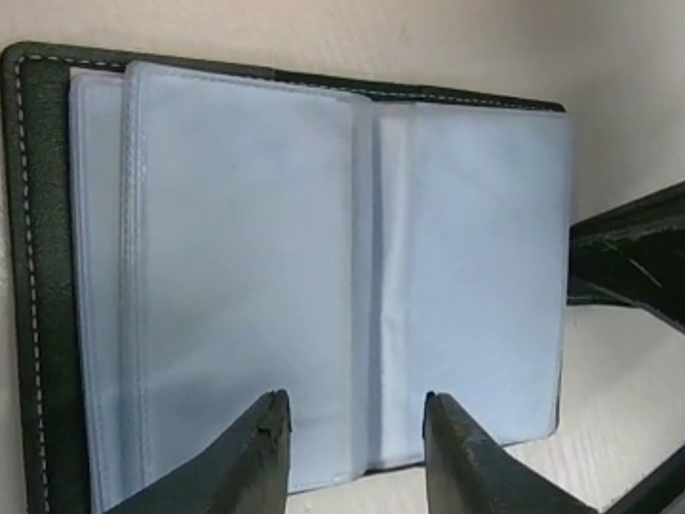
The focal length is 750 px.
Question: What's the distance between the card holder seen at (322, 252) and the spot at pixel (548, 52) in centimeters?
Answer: I get 10.4 centimeters.

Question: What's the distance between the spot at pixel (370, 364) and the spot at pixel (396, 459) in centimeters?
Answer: I get 2.8 centimeters.

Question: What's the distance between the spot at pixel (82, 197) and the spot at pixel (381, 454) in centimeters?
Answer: I get 9.6 centimeters.

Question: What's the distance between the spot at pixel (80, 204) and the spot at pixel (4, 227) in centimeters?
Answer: I get 1.5 centimeters.

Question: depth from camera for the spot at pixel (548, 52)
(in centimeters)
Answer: About 23.0 centimeters from the camera.

